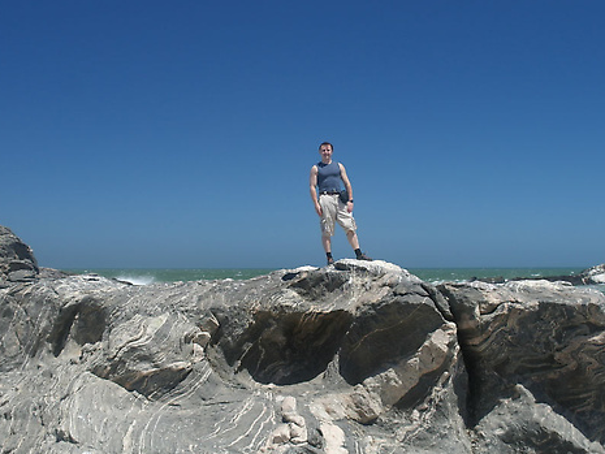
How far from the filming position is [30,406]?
7.02m

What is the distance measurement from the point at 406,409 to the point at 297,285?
228cm

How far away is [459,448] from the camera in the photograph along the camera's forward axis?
7.01 metres

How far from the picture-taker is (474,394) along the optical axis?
7.84m

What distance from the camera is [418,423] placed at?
23.4ft

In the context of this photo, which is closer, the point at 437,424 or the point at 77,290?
the point at 437,424

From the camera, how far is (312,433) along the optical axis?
6.45m

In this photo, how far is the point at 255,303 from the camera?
802 cm

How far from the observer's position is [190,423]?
669 centimetres

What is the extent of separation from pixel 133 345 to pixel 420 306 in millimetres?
3786

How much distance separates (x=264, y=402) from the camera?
23.1 feet

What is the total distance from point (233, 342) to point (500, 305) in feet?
12.2

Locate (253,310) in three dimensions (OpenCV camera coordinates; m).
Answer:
(-0.70, 1.20, 7.98)

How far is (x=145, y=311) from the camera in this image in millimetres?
8023

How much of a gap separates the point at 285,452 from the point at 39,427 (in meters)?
2.97

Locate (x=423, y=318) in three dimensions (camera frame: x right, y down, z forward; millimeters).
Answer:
(1611, 1217, 7385)

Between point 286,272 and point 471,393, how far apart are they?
319 cm

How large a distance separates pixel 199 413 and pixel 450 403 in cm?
327

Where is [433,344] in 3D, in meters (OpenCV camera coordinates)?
(1.71, 1.53, 7.21)

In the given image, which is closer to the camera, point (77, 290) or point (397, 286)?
point (397, 286)
